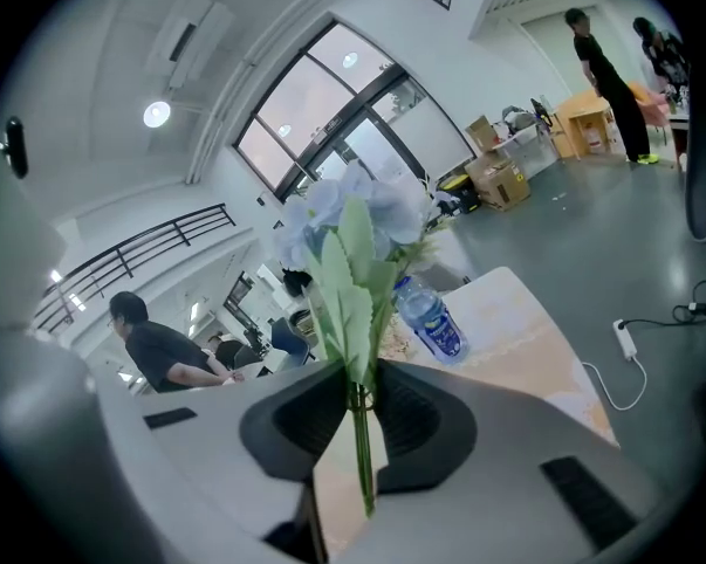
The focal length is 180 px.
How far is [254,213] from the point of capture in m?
3.682

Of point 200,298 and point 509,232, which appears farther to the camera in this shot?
point 200,298

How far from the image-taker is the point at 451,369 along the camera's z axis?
11.37 inches

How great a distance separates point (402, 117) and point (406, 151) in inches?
24.87

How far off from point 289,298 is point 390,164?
3.546 m

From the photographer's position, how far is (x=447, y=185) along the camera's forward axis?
2534 millimetres

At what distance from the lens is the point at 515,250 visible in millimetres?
1264

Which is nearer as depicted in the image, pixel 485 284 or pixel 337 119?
pixel 485 284

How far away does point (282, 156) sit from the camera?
312.7 cm

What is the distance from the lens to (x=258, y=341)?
230.43 inches

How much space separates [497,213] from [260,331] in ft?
24.121

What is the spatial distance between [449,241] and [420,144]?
1.788m

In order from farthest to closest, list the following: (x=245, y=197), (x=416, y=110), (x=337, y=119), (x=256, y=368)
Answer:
(x=245, y=197)
(x=337, y=119)
(x=416, y=110)
(x=256, y=368)

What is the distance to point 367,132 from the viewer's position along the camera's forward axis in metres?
2.518

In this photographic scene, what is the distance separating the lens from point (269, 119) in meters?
2.741

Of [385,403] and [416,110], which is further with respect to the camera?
[416,110]

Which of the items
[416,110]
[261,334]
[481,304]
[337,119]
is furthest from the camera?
[261,334]

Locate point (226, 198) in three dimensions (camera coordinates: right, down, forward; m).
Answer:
(-3.218, -2.065, 3.653)

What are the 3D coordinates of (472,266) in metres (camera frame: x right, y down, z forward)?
(1.261, -0.155, 1.641)

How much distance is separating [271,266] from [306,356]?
3.063m

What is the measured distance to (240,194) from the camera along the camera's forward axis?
351.6 cm

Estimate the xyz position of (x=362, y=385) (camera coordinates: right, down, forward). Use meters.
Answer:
(0.005, 0.055, 0.087)

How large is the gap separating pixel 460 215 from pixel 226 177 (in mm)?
5206
